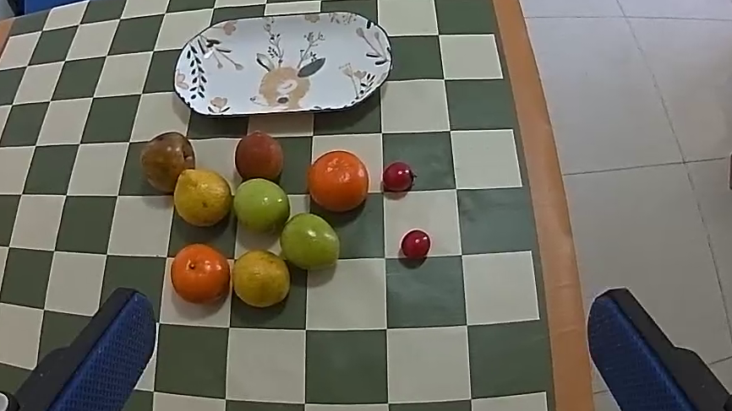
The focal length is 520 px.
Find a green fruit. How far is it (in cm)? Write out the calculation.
Location: (311, 242)
Edges: (281, 241), (338, 241)
Size in pixels = 338 − 281 = 57 px
Actual size ≈ 5.6 cm
Depth = focal length × actual size ÷ size in pixels = 520 × 5.6 ÷ 57 = 51.1 cm
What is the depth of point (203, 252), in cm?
49.8
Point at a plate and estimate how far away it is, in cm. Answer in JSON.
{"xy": [297, 60], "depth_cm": 65.4}
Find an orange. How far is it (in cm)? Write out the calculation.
Location: (339, 181)
Edges: (338, 150), (338, 211)
Size in pixels = 211 − 150 = 61 px
Actual size ≈ 6.3 cm
Depth = focal length × actual size ÷ size in pixels = 520 × 6.3 ÷ 61 = 53.7 cm
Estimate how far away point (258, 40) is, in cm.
67.0
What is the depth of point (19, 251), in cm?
53.6
